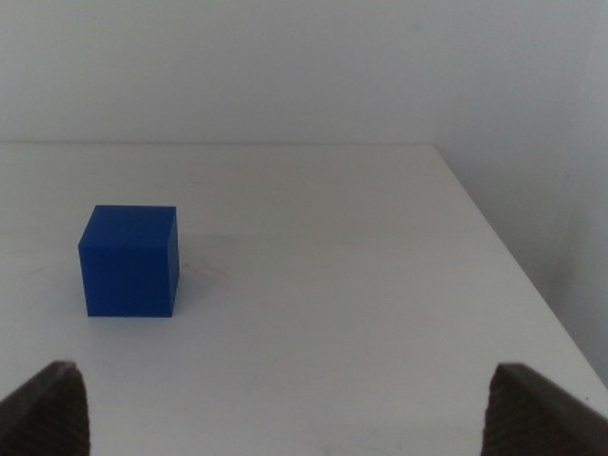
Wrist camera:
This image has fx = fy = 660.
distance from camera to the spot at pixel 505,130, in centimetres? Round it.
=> 69 centimetres
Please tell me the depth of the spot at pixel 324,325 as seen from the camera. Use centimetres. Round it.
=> 41 centimetres
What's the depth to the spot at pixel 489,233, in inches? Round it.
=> 21 inches
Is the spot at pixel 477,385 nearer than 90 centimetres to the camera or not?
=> Yes
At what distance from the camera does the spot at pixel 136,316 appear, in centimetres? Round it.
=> 40 centimetres
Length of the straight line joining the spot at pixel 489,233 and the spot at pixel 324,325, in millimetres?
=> 185 millimetres
